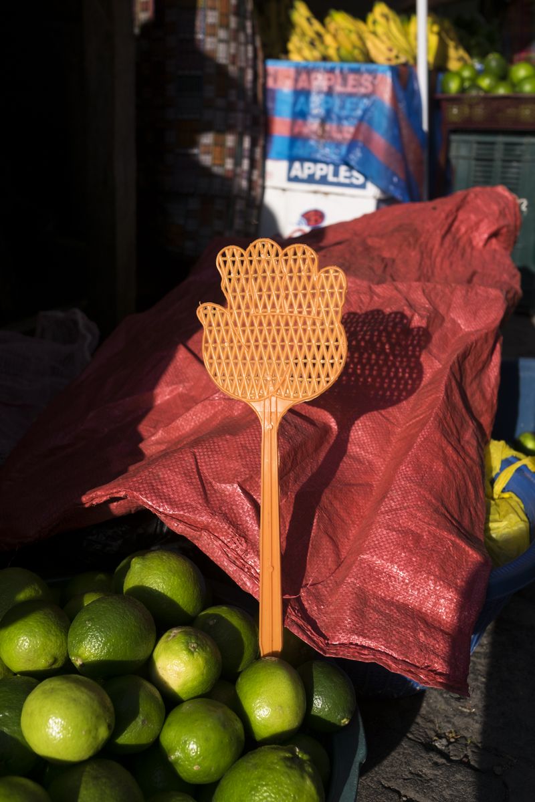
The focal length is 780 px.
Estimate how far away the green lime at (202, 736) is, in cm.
54.6
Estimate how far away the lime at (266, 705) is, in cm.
57.2
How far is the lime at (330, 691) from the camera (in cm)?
55.0
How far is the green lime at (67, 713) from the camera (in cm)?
54.6
